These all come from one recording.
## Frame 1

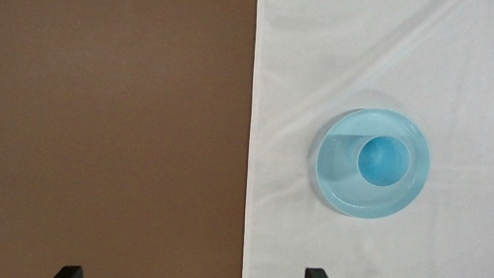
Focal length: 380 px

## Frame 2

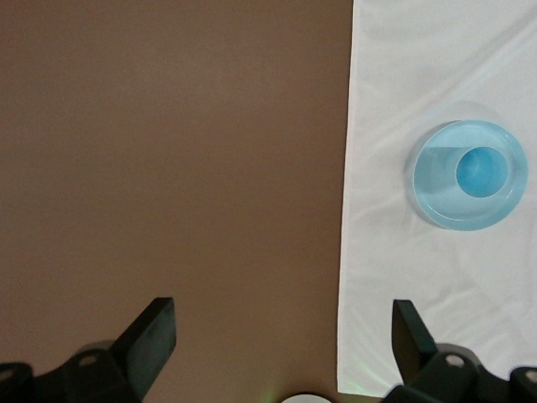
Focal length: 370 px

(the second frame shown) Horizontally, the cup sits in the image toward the right.
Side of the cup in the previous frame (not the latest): right.
